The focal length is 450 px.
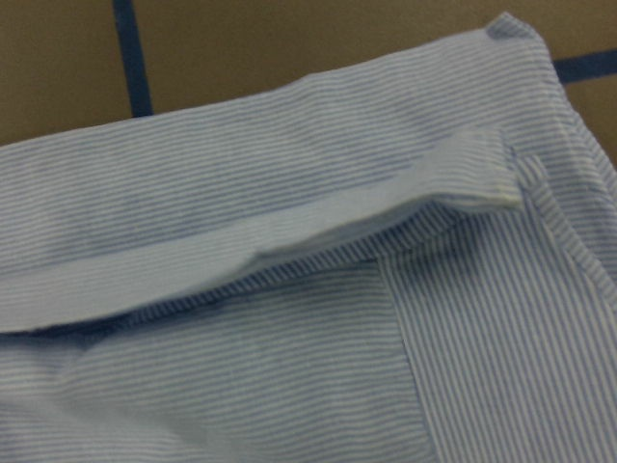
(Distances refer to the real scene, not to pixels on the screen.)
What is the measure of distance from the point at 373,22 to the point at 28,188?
16.5 cm

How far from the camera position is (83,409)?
6.78 inches

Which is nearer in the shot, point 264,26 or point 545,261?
point 545,261

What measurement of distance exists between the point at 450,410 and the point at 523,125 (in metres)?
0.110

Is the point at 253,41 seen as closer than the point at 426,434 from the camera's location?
No

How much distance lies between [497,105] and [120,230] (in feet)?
0.531

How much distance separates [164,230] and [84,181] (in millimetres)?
42

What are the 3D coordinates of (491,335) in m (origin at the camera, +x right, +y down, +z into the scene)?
(0.066, 0.038, 0.162)

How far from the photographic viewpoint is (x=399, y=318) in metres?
0.168

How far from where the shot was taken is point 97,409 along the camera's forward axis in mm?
172

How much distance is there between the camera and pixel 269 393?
0.164 metres

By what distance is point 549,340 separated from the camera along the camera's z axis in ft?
0.520

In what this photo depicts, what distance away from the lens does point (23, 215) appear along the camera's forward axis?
0.197 m

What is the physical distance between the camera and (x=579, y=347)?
157mm

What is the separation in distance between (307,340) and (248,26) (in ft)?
0.431

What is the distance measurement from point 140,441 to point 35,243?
0.097 meters

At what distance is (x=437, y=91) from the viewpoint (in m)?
0.175

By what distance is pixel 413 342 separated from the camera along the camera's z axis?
0.166 meters

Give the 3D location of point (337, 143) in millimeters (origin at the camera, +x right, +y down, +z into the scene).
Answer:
(11, -35, 179)

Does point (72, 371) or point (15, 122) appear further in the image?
point (15, 122)

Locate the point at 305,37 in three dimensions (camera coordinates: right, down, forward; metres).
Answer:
(-0.002, -0.080, 0.185)
